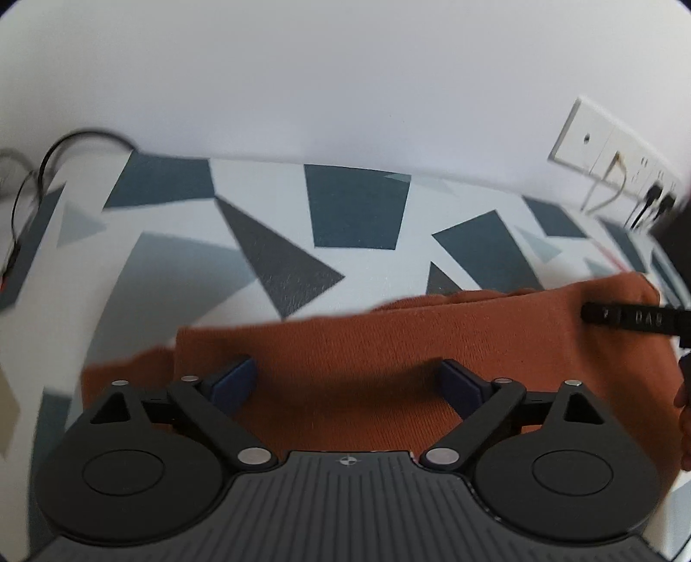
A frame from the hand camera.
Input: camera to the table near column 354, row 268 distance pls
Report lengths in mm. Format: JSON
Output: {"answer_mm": 224}
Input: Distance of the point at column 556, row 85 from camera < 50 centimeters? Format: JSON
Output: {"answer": true}
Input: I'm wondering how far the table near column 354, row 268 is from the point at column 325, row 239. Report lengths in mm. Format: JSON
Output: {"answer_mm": 33}
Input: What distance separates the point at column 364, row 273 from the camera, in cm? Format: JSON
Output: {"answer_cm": 22.2}
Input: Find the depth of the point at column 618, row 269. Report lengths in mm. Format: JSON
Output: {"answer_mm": 312}
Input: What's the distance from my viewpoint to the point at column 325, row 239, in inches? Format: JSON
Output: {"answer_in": 9.3}
